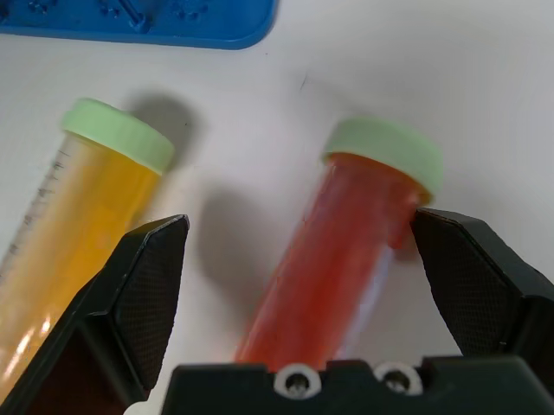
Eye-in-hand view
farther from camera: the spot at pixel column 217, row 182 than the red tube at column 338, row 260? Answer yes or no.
Yes.
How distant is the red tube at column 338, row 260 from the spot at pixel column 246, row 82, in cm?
7.8 centimetres.
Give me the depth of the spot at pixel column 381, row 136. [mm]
94 millimetres.
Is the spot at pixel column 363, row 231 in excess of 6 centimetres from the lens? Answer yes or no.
Yes.
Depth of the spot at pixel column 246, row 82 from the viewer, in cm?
13.0 centimetres.
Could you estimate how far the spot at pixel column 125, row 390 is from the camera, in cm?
6.7 centimetres.
